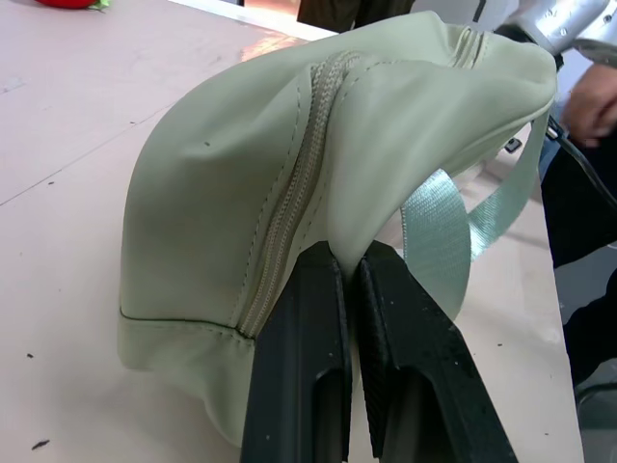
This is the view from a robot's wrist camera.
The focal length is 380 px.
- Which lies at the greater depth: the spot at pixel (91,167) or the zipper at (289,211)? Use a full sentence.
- Of the spot at pixel (91,167) and the zipper at (289,211), the one farther from the camera is the spot at pixel (91,167).
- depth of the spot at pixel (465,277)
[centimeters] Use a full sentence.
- The distance from the camera to the spot at pixel (465,277) is 11.2 cm.
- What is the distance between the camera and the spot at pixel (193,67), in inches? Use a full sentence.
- From the lens, the spot at pixel (193,67) is about 18.0 in away.
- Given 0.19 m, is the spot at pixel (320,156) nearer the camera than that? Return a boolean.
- true
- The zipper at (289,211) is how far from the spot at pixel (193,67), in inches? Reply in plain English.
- Straight-line distance, the spot at pixel (193,67) to the zipper at (289,211): 16.7 in.
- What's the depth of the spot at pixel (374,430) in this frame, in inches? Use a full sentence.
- The distance from the camera to the spot at pixel (374,430) is 2.7 in.
